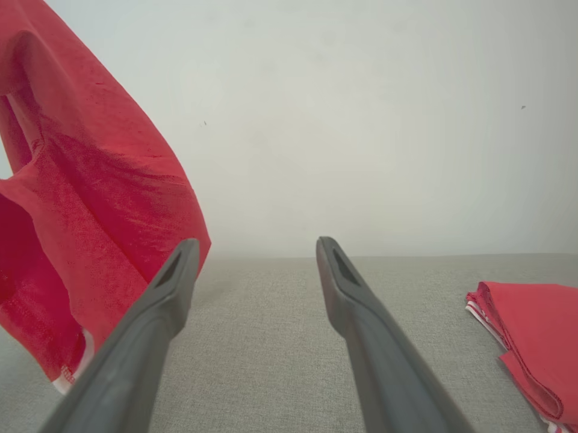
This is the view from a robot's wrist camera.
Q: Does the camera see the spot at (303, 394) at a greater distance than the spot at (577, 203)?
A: No
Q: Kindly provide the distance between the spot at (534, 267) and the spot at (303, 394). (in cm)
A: 39.7 cm
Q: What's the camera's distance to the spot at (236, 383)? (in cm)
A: 27.8 cm
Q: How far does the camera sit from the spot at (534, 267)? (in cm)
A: 43.5 cm
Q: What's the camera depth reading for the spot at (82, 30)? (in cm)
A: 59.8 cm
